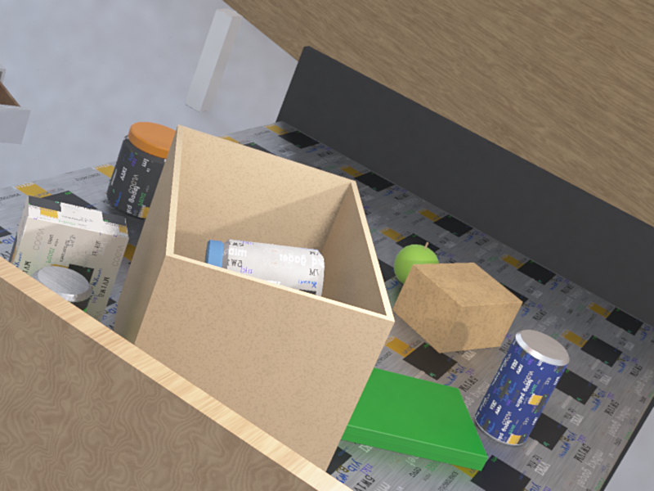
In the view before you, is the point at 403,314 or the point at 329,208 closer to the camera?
the point at 329,208

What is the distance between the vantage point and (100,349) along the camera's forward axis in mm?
717

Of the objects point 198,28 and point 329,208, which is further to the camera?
point 198,28

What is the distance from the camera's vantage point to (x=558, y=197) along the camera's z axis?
180.4cm

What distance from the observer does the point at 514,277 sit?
1.748 m

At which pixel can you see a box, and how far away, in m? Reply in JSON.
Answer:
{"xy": [456, 306], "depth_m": 1.395}

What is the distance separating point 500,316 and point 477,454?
0.303 m

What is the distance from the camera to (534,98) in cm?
440.9

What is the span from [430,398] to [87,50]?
3.599m

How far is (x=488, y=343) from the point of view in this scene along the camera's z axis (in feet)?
4.849

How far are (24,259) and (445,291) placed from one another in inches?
23.36

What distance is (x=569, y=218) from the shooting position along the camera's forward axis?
1803 millimetres

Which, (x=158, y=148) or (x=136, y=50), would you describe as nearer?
(x=158, y=148)

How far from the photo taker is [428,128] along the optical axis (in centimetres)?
187.9

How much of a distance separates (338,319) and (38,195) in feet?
1.995

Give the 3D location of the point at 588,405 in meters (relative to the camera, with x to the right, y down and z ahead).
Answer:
(0.340, 0.208, 1.444)

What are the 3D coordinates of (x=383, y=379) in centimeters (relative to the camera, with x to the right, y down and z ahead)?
(6.5, 15.2, 126.3)

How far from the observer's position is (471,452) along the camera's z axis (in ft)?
3.911
